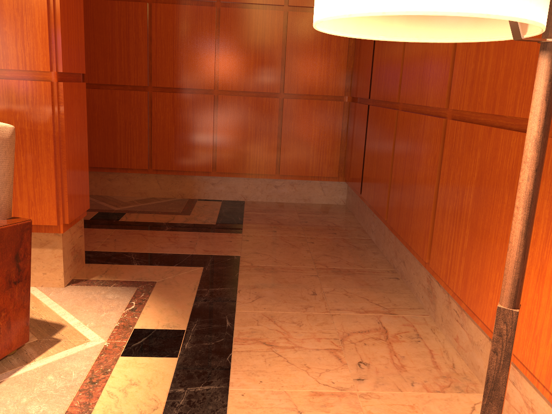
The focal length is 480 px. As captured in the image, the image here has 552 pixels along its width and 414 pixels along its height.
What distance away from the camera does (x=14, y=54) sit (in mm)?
2358

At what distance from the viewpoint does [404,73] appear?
300 centimetres

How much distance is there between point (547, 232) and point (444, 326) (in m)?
1.03

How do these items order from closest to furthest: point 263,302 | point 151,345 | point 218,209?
1. point 151,345
2. point 263,302
3. point 218,209

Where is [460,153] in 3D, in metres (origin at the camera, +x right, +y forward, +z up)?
(0.83, 2.15, 0.15)

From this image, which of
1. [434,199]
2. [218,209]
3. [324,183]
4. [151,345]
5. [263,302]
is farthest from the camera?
[324,183]

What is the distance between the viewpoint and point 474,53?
2042 millimetres

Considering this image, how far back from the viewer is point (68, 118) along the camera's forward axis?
2.53 metres

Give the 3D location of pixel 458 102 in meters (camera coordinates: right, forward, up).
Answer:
(0.83, 2.18, 0.39)

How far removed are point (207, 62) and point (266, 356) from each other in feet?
10.3

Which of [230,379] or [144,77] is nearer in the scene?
[230,379]

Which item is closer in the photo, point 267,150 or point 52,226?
point 52,226

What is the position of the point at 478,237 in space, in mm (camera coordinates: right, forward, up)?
(823, 1942, -204)

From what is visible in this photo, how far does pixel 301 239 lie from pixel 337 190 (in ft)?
4.24

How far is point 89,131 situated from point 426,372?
378 centimetres

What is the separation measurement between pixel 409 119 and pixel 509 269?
221cm

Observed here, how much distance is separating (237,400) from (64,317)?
1.06 m

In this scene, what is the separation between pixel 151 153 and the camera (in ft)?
15.4

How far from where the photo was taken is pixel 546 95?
686 millimetres

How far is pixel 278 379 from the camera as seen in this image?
6.33ft

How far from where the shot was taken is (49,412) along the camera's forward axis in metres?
1.68

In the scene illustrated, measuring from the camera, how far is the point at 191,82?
14.9 ft

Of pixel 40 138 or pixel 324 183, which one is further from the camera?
pixel 324 183
